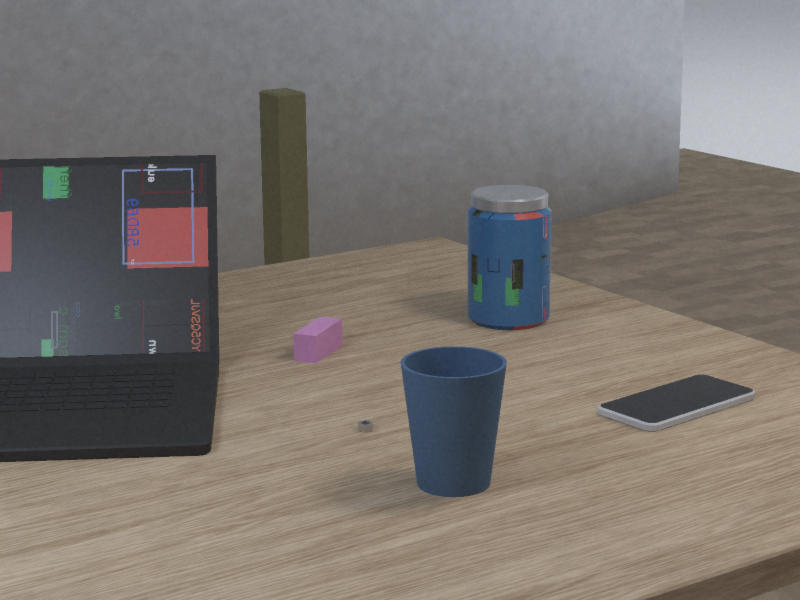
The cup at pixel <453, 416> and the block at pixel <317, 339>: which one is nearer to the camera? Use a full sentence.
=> Between the cup at pixel <453, 416> and the block at pixel <317, 339>, the lens is nearest to the cup.
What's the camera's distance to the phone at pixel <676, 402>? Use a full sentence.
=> The z-distance from the camera to the phone at pixel <676, 402> is 5.0 feet.
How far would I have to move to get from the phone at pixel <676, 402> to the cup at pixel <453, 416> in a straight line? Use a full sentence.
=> Measured point to point, the phone at pixel <676, 402> and the cup at pixel <453, 416> are 1.0 feet apart.
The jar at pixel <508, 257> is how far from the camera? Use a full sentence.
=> The jar at pixel <508, 257> appears at a camera distance of 5.8 feet.
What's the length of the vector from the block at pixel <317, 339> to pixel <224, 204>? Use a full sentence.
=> The distance of the block at pixel <317, 339> from pixel <224, 204> is about 11.8 feet.
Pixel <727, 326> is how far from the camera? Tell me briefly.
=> The image puts pixel <727, 326> at a depth of 16.7 feet.
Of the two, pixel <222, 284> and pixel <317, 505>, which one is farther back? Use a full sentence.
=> Measured from the camera, the farther of pixel <222, 284> and pixel <317, 505> is pixel <222, 284>.
